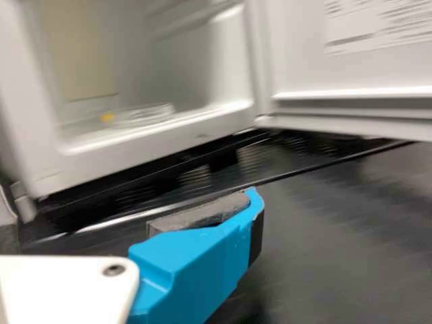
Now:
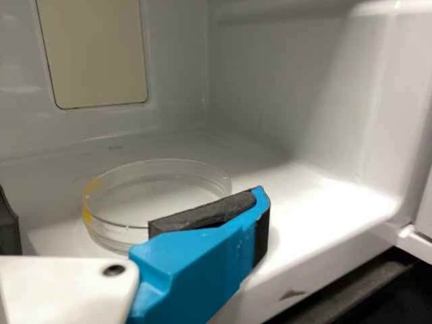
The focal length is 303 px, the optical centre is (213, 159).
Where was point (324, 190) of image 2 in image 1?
[220, 108]
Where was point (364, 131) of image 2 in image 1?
[230, 75]
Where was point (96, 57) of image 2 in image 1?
[84, 67]
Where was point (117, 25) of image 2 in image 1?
[95, 47]
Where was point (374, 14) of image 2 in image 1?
[221, 21]
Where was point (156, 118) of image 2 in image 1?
[126, 104]
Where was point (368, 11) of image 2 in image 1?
[218, 20]
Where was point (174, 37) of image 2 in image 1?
[130, 52]
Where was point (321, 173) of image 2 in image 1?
[220, 104]
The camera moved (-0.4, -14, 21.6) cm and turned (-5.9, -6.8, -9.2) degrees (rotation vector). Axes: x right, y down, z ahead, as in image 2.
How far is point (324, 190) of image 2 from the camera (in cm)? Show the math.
Match in image 1: (220, 108)
Lens distortion: small
Corrected for the turn = (220, 108) rotated by (5.9, 6.8, 9.2) degrees = (268, 79)
Shift in y = 79 - 190 = -111 px
Pixels from centre = 79 - 159 = -80 px
Depth = (focal length * move down - pixels from centre * move ahead) / shift = (303 * (-14) - (-80) * 21.6) / (-111) = (-4242 - (-1728)) / (-111) = -2514 / (-111) = 22.6 cm
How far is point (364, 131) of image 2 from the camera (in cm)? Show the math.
Match in image 1: (230, 75)
Lens distortion: small
Corrected for the turn = (230, 75) rotated by (5.9, 6.8, 9.2) degrees = (284, 46)
Shift in y = 46 - 131 = -85 px
Pixels from centre = 46 - 159 = -113 px
Depth = (focal length * move down - pixels from centre * move ahead) / shift = (303 * (-14) - (-113) * 21.6) / (-85) = (-4242 - (-2440.8)) / (-85) = -1801.2 / (-85) = 21.2 cm
